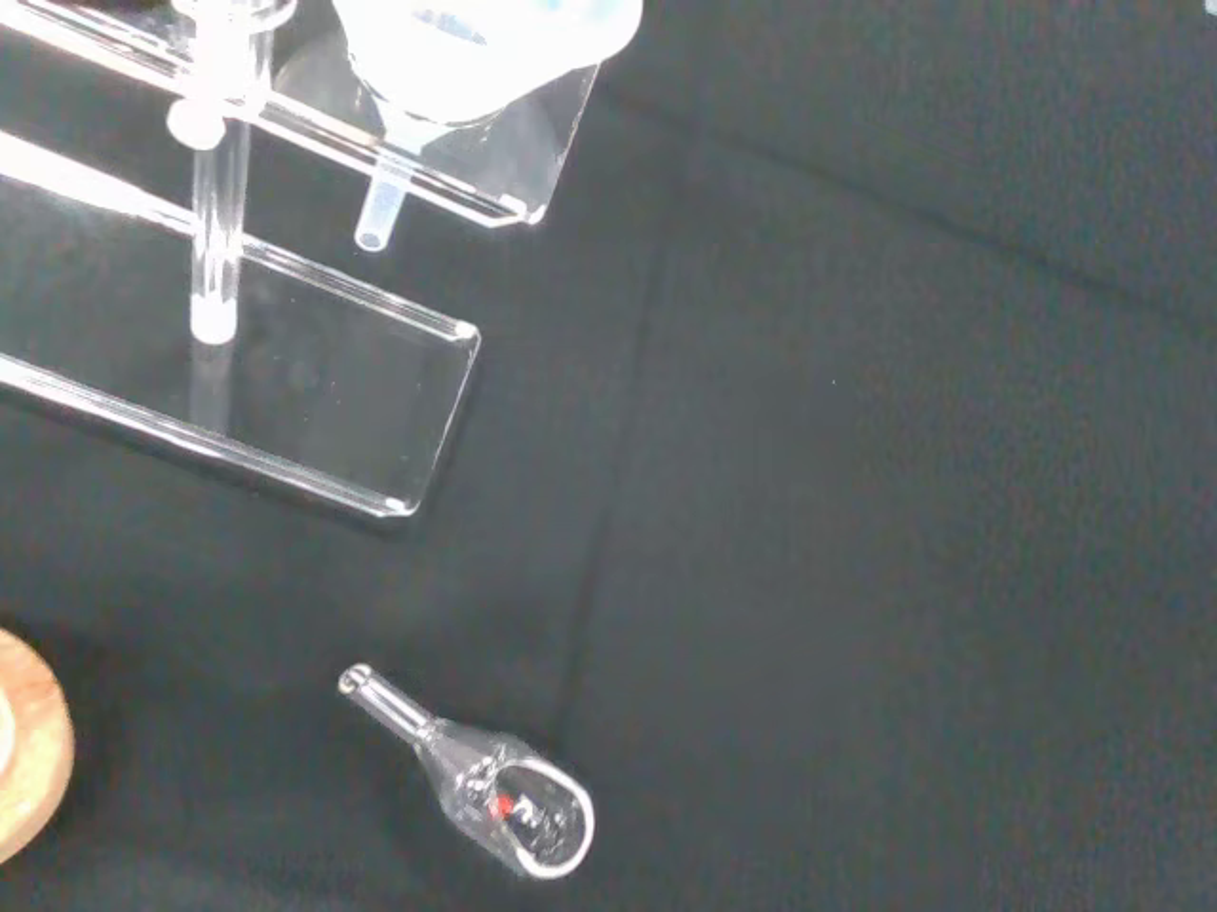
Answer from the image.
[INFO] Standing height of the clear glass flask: 2.0cm
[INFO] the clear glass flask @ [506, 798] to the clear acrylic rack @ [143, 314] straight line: 23.6cm
